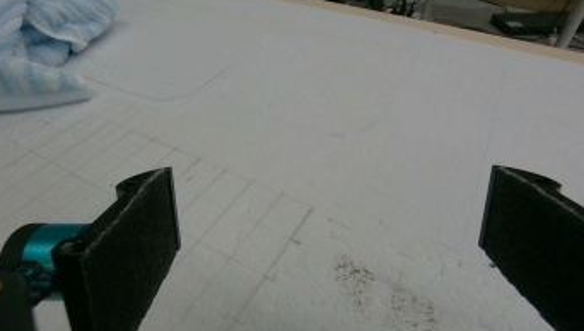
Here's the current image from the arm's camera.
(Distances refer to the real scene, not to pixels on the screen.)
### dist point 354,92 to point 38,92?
23.2 centimetres.

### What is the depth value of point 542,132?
24.8 centimetres.

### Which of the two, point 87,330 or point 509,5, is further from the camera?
Point 509,5.

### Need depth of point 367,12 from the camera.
40.2 centimetres.

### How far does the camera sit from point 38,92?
26.7 centimetres.

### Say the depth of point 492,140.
24.2 centimetres.

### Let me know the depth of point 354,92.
28.3 centimetres.

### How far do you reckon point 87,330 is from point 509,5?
257.7 centimetres.

